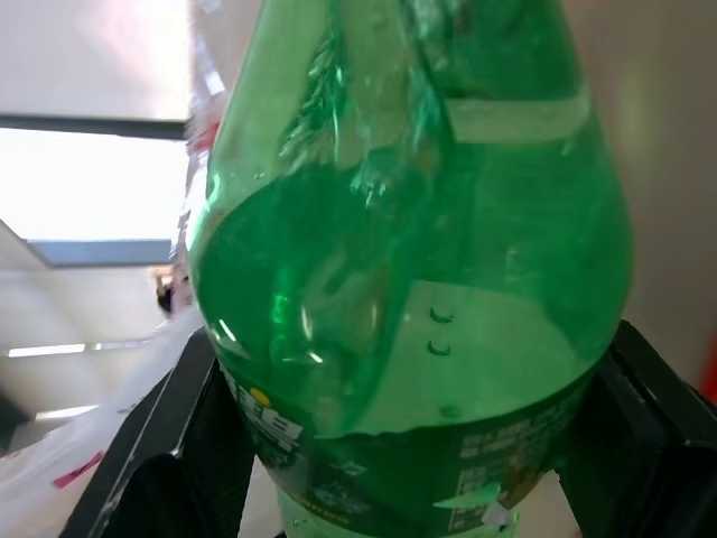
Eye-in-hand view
> Is the gap between the camera and pixel (504,516) smaller than 100 mm? Reply YES or NO.
YES.
> Tell me how far into the scene pixel (380,463) sits, measured from the camera. In mm, please.
57 mm.
> camera to pixel (325,476) distance pls
In mm, please.
61 mm.
> Tell me the distance between the camera and pixel (368,466). In mm, please.
58 mm.
> Tell me the distance between the camera and pixel (506,471). In mm, please.
63 mm.
> What is the depth value of pixel (179,393) in mm?
67 mm.
> Report the depth value at pixel (400,518). In mm, please.
61 mm.
